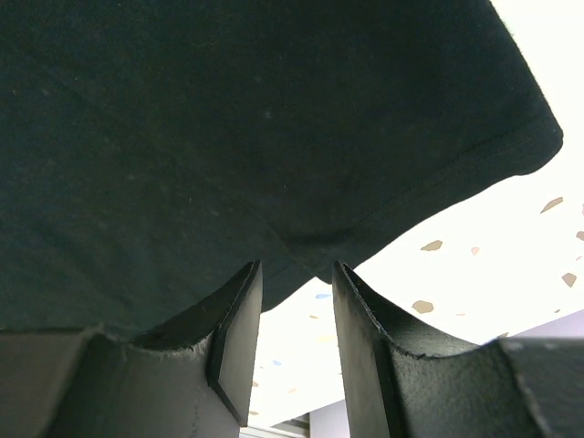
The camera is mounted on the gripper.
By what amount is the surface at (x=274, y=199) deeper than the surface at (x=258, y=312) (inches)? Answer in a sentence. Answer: The distance from the camera to the surface at (x=274, y=199) exceeds that to the surface at (x=258, y=312) by 1.7 in.
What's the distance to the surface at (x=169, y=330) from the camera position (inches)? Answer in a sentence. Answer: The distance from the camera to the surface at (x=169, y=330) comes out to 3.0 in.
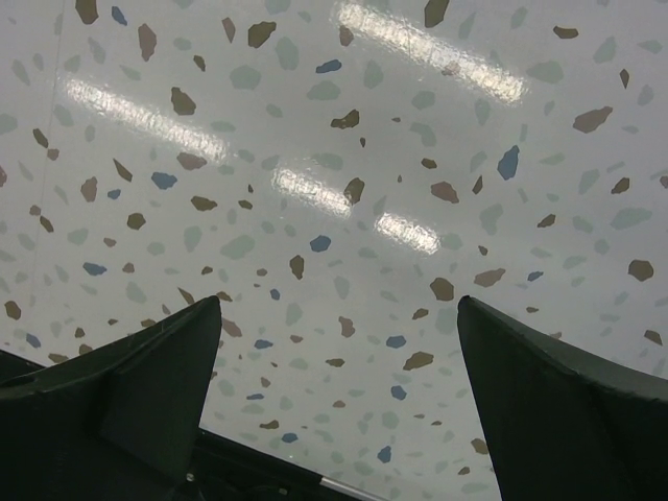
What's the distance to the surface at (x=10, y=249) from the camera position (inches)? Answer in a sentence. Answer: The distance from the camera to the surface at (x=10, y=249) comes out to 12.9 in.
